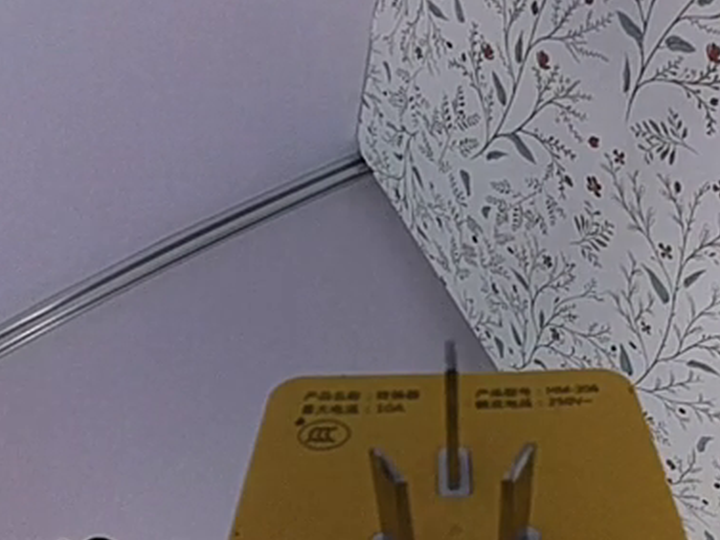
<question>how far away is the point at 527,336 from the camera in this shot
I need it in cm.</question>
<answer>70.6 centimeters</answer>
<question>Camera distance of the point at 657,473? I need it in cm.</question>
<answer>8.0 centimeters</answer>
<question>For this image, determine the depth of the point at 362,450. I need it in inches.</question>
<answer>3.5 inches</answer>
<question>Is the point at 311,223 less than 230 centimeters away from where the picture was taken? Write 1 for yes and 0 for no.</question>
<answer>1</answer>
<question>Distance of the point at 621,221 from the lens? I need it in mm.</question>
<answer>468 millimeters</answer>
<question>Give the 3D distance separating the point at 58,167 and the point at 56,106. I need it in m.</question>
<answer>0.092 meters</answer>
